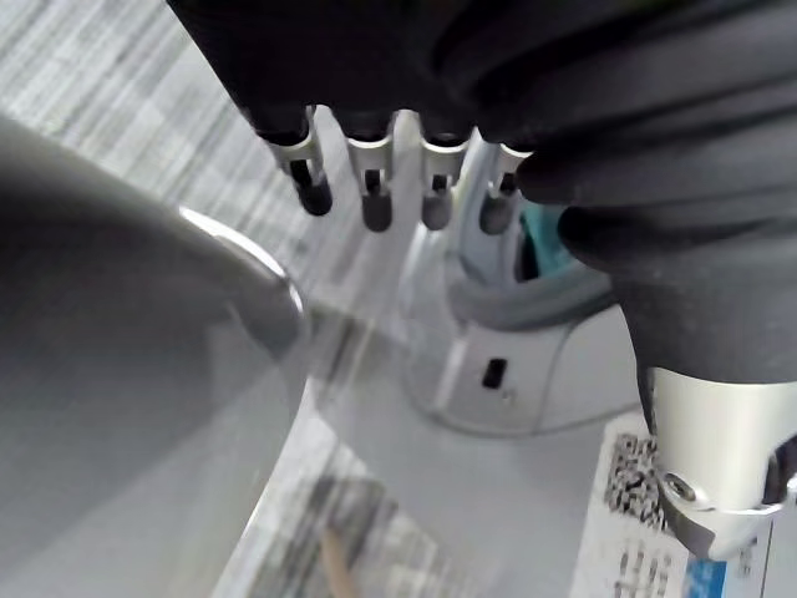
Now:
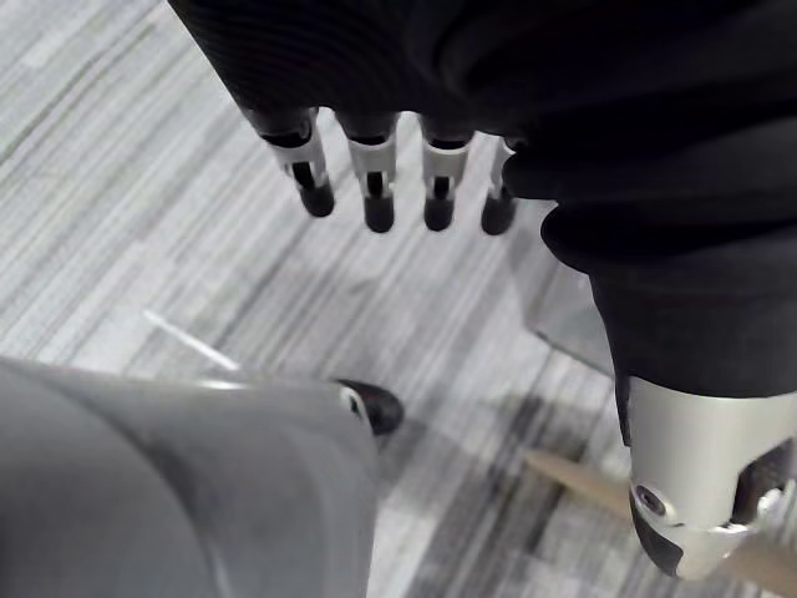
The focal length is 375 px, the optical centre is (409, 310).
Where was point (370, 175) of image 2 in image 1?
on the gripper
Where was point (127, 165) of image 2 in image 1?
out of view
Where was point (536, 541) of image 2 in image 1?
out of view
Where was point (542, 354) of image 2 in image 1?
[326, 443]
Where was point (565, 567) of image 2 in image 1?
out of view
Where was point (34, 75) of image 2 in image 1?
out of view
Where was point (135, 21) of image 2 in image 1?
out of view
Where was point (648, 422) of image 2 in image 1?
on the gripper
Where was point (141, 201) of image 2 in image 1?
out of view
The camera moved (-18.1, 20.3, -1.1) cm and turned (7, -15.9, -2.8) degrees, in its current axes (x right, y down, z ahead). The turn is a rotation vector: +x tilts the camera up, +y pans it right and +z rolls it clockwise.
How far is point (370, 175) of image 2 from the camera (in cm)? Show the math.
Match in image 1: it moves with the camera, so can't triangulate
Depth: about 15.5 cm
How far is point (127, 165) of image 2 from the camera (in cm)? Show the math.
Match in image 1: out of view, so can't triangulate
Depth: about 58.6 cm
